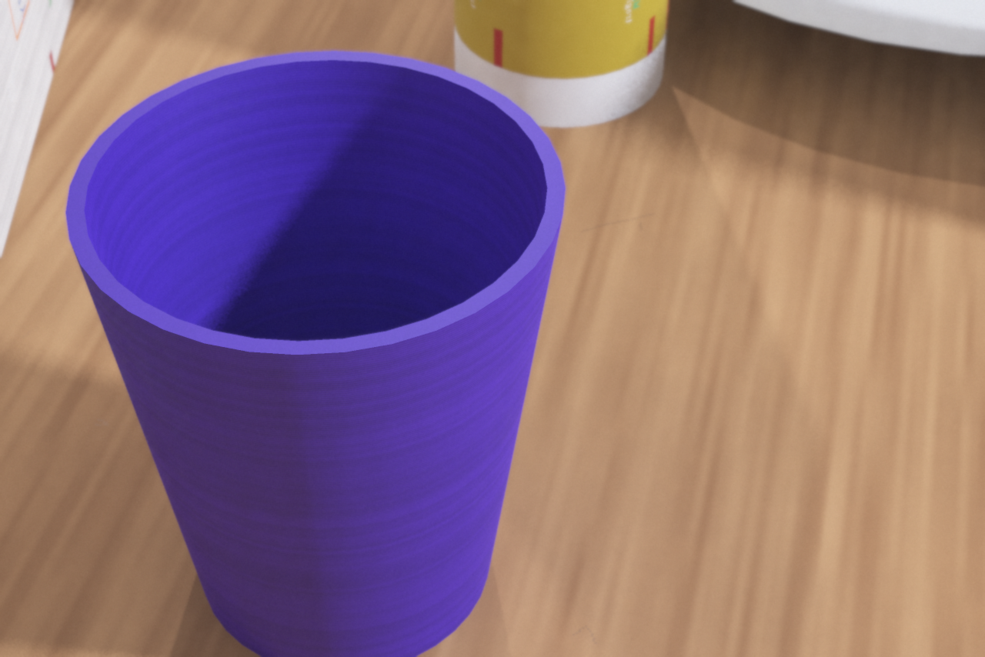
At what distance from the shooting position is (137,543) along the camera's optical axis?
0.355 m

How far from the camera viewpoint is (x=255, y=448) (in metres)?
0.280

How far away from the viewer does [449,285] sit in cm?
33.7

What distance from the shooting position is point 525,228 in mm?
308

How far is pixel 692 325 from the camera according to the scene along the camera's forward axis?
1.329ft

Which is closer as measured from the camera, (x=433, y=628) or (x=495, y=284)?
(x=495, y=284)

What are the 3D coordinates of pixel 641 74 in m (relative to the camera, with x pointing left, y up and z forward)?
(-0.039, 0.066, 0.463)

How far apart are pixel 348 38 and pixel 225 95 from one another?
0.181 metres

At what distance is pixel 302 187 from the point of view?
33.3 centimetres

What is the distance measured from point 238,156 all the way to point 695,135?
16.9 cm

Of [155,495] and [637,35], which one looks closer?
[155,495]

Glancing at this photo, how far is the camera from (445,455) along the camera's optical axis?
0.291 m

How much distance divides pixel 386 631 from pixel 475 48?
0.188 meters

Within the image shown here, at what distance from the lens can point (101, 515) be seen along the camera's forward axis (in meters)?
0.361

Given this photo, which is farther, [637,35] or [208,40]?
[208,40]

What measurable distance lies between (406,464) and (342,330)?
0.070 meters

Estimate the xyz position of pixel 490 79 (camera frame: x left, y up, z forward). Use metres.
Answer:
(0.001, 0.065, 0.462)
